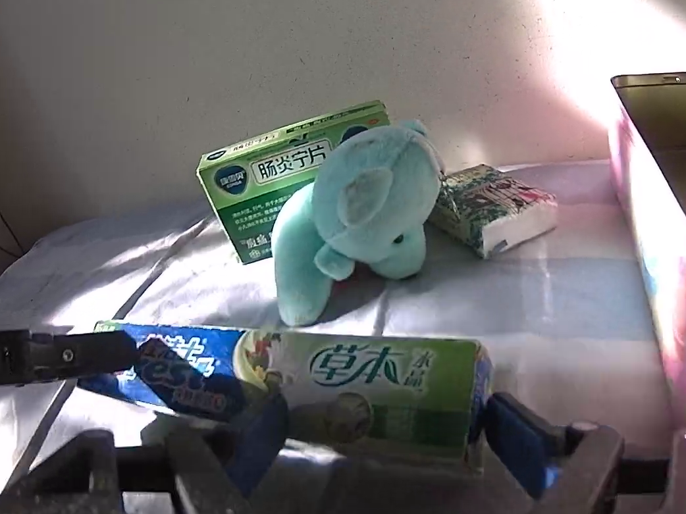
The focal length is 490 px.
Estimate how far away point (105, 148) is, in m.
0.457
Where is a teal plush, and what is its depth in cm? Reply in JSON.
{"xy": [365, 208], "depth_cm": 20.6}
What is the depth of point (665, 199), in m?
0.148
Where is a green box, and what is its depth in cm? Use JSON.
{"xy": [248, 178], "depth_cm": 28.8}
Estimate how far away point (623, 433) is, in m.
0.155
